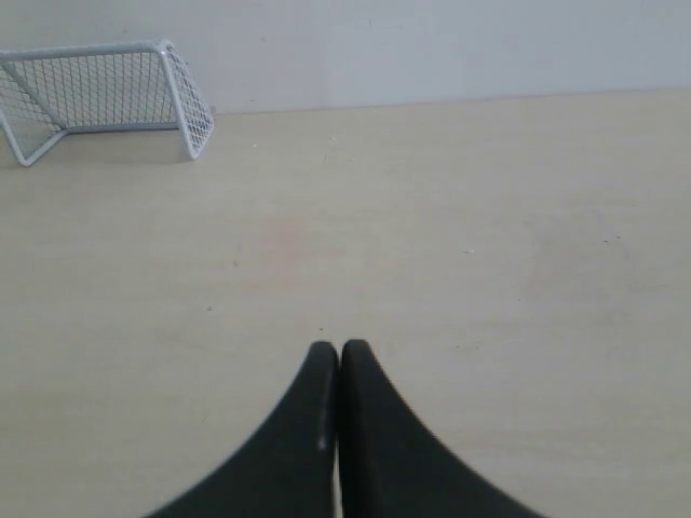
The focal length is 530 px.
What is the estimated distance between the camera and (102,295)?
0.410 m

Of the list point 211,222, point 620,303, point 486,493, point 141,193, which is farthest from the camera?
point 141,193

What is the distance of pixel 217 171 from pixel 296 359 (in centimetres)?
28.6

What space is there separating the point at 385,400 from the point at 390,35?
586mm

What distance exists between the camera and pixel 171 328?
0.374 metres

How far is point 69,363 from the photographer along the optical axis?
35.5cm

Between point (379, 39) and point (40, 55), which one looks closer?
point (40, 55)

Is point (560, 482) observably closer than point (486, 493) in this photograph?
No

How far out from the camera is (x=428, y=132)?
598 millimetres

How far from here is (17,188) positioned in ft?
1.859

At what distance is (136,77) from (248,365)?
426mm

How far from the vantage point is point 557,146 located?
54.5 cm

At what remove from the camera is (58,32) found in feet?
2.086

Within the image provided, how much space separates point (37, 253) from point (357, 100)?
0.393 m

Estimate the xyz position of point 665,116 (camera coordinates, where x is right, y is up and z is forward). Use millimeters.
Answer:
(347, 132, 580)

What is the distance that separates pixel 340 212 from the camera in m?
0.478

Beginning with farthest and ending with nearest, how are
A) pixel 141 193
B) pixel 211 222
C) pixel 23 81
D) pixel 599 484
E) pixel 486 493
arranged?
pixel 23 81 > pixel 141 193 > pixel 211 222 > pixel 599 484 > pixel 486 493

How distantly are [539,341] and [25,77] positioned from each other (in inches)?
24.17

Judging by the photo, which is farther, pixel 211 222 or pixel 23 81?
pixel 23 81

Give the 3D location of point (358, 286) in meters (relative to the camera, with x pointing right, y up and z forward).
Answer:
(0.011, -0.036, 0.394)

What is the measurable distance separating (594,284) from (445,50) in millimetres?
354

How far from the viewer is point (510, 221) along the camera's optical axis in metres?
0.445

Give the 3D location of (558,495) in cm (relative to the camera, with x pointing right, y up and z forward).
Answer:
(10.3, -12.4, 25.8)
